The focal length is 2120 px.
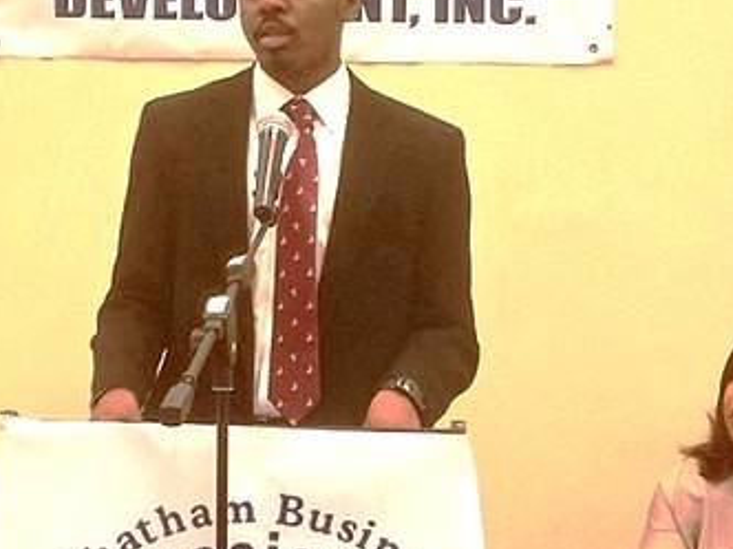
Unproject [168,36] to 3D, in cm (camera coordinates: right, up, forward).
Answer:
(-40, 49, 430)

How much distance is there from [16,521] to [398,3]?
2.09m

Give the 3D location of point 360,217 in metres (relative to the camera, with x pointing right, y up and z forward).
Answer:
(-0.01, 0.10, 3.68)

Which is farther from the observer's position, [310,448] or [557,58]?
[557,58]

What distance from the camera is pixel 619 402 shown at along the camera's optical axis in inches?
170

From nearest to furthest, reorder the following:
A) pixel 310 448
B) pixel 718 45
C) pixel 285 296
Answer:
pixel 310 448
pixel 285 296
pixel 718 45

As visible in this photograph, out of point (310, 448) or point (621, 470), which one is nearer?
point (310, 448)

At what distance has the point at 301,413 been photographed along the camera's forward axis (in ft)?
11.9

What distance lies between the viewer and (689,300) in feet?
14.1

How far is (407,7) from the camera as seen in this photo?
427 centimetres

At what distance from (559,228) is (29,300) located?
1097 mm

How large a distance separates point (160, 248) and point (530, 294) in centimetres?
91

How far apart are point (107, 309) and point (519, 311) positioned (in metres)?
0.97

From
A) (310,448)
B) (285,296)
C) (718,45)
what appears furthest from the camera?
(718,45)

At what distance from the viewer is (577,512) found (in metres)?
4.34

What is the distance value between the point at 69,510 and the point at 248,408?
112 cm

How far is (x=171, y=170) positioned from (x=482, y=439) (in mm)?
964

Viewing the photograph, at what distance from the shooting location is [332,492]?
2.39m

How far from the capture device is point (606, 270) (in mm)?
4311

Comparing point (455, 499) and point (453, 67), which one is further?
point (453, 67)

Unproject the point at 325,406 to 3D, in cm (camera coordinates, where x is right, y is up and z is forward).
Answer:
(-7, -23, 367)

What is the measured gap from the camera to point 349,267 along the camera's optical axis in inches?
145

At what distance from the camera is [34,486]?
241cm
